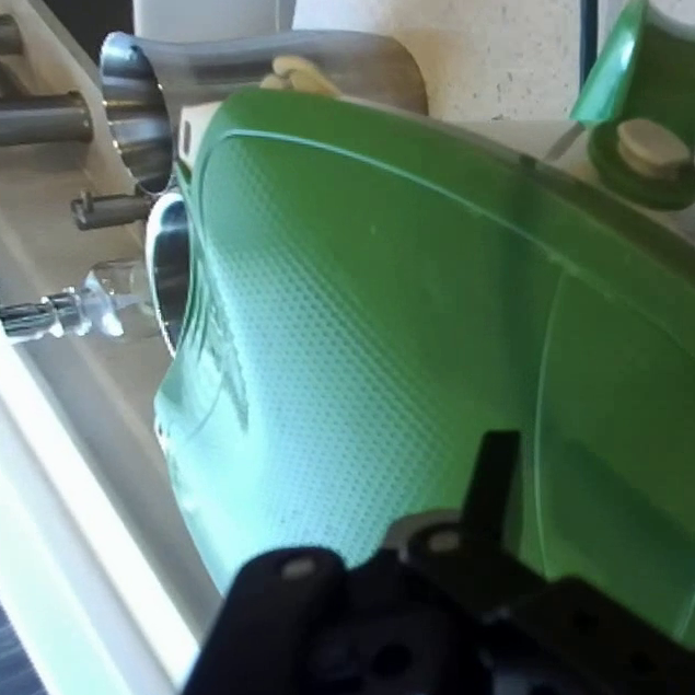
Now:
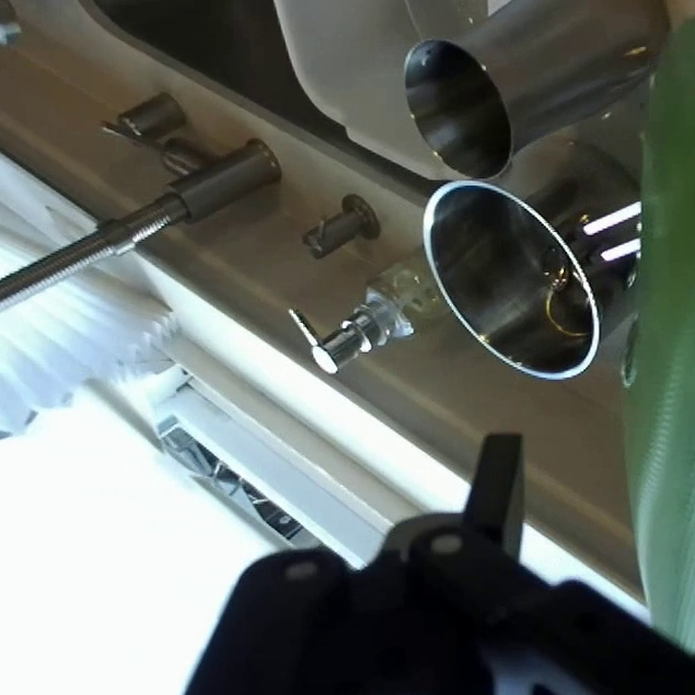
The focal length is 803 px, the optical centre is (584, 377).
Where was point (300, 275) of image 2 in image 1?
[67, 239]
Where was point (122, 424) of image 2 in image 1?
out of view
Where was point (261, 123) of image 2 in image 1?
[85, 79]
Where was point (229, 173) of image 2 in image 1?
[30, 114]
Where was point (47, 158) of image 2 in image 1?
out of view
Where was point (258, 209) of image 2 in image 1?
[56, 161]
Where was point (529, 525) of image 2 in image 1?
[155, 575]
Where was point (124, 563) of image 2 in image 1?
out of view
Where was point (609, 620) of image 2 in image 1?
on the gripper
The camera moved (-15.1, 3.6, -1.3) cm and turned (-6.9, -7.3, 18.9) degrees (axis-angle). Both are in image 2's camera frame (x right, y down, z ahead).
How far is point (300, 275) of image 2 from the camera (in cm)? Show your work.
In image 1: (67, 239)
Lens distortion: small
Corrected for the turn = (67, 239) rotated by (6.9, 7.3, -18.9) degrees = (163, 303)
Disparity in x = 163 − 300 = -137 px
Pixels from centre = 163 − 584 = -421 px
Depth = (focal length × move right − pixels from centre × move ahead) ÷ disparity = (803 × (-15.1) − (-421) × (-1.3)) ÷ (-137) = (-12125.3 − 547.3) ÷ (-137) = -12672.6 ÷ (-137) = 92.5 cm
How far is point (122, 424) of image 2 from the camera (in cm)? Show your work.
In image 1: out of view, so can't triangulate
Estimated depth ≈ 82.9 cm
